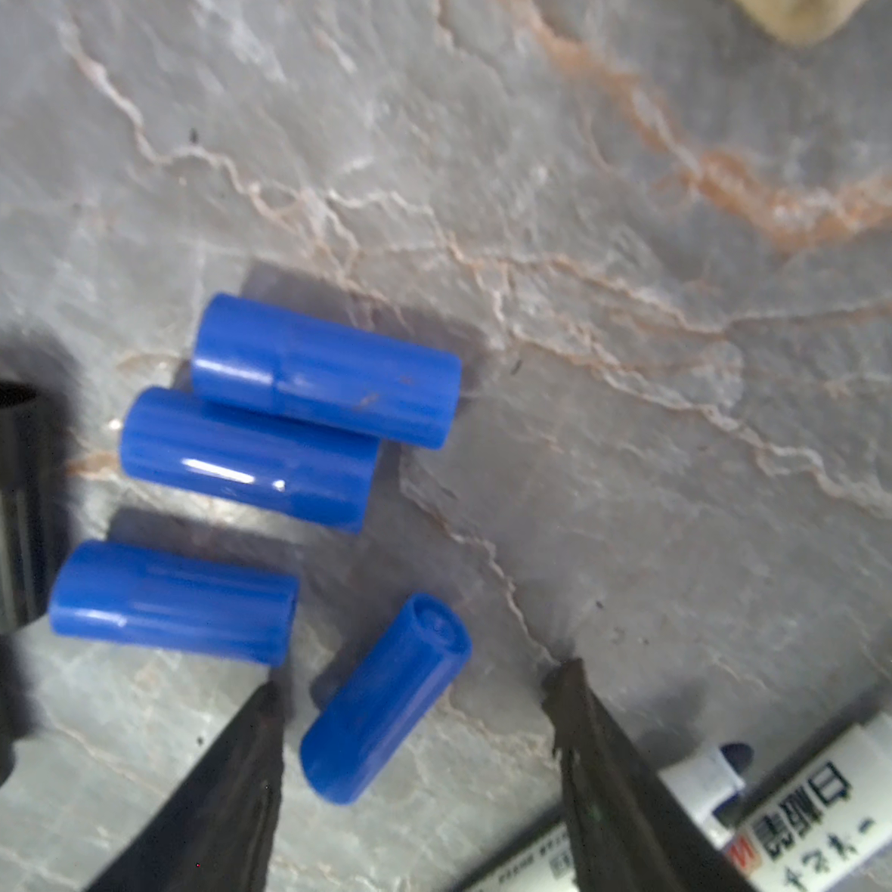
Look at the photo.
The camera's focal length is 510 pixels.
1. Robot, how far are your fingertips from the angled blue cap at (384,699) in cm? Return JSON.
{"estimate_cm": 1.4}
